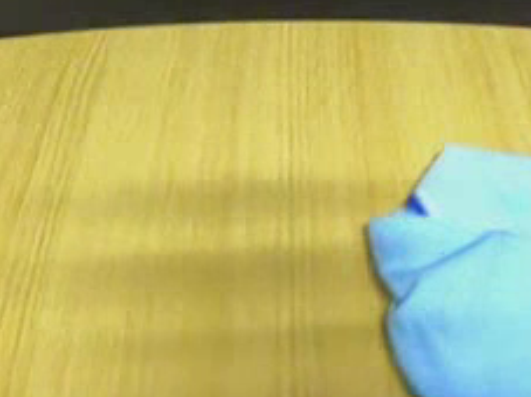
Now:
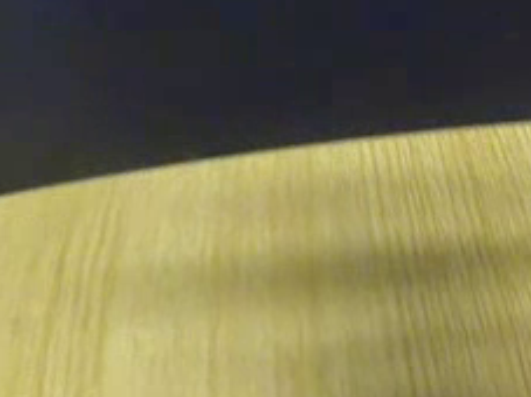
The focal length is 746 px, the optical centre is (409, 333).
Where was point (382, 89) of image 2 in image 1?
out of view
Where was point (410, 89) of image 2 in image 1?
out of view
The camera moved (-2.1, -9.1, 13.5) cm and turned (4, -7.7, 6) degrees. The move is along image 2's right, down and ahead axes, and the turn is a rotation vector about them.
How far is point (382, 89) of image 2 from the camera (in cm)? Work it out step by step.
Same point in image 1: out of view, so can't triangulate
Depth by eye ≈ 29.1 cm
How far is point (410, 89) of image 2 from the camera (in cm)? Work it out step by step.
Same point in image 1: out of view, so can't triangulate
Depth by eye ≈ 29.3 cm
